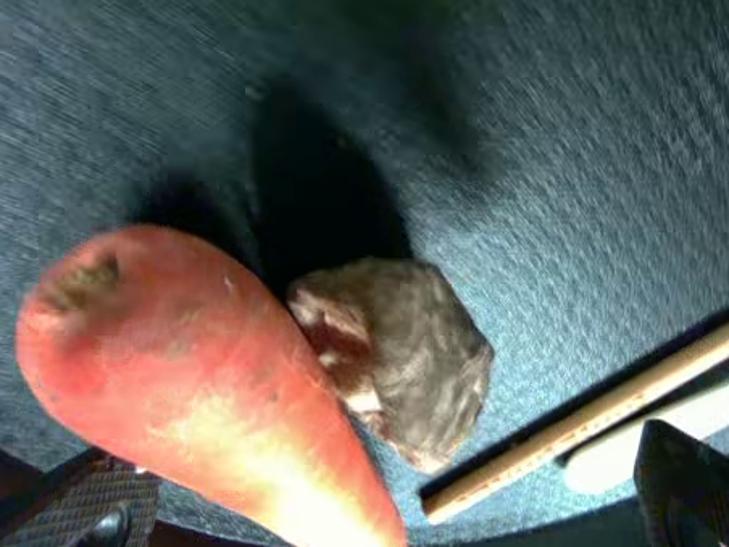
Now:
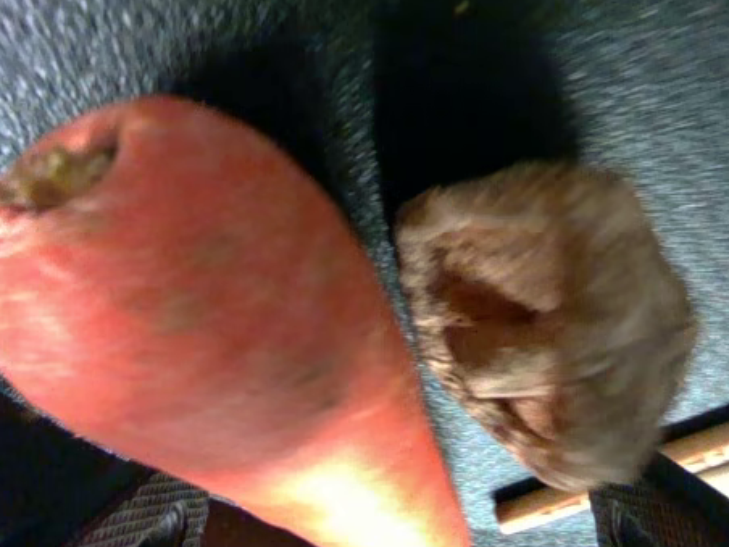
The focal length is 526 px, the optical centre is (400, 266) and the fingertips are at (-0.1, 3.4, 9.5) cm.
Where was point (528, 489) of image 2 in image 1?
[446, 483]
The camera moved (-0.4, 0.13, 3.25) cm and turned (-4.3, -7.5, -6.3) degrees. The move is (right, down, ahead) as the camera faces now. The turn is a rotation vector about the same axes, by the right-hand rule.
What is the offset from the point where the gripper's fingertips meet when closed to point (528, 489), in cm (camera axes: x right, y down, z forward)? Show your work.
Same point in image 1: (446, 483)
Lens distortion: small
Without the rotation = (446, 483) rotated by (4.3, 7.5, 6.3) degrees = (492, 449)
Parallax in y = 449 − 489 = -40 px
Pixels from centre = 449 − 266 = 183 px
Depth = (focal length × move down − pixels from centre × move ahead) ÷ parallax = (526 × 0.13 − 183 × 3.25) ÷ (-40) = (68.38 − 594.75) ÷ (-40) = -526.37 ÷ (-40) = 13.2 cm
Right of the camera = (x − centre x) × depth ÷ focal length = (528 − 400) × 13.2 ÷ 526 = 3.2 cm
Down from the camera = (y − centre y) × depth ÷ focal length = (489 − 266) × 13.2 ÷ 526 = 5.6 cm
Offset = (right, down, depth) − fingertips = (3.2, 5.6, 13.2) − (-0.1, 3.4, 9.5) = (3.3, 2.2, 3.7) cm
Would the fingertips close on that exact spot? no
